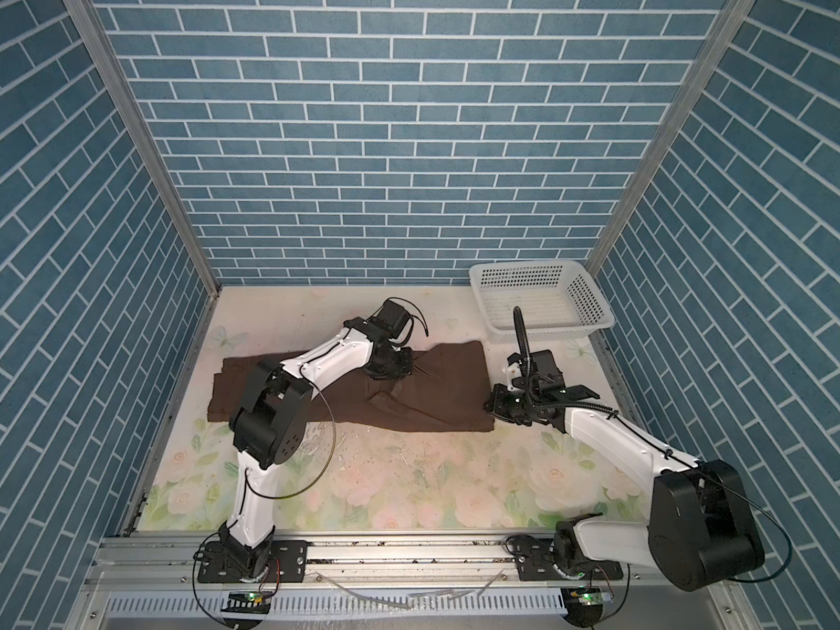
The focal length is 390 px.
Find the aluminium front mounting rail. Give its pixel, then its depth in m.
(164, 562), 0.766 m
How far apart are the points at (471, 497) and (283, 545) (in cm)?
40.0
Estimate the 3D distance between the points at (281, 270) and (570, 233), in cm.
88.0
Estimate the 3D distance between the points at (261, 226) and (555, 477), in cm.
98.6
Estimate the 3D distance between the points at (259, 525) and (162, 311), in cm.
63.6
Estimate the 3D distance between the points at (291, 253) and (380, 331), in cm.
58.1
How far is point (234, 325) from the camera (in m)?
1.14
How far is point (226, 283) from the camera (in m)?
1.26
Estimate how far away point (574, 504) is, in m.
0.83
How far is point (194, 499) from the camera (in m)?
0.83
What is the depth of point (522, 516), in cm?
81.1
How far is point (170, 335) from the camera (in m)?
1.03
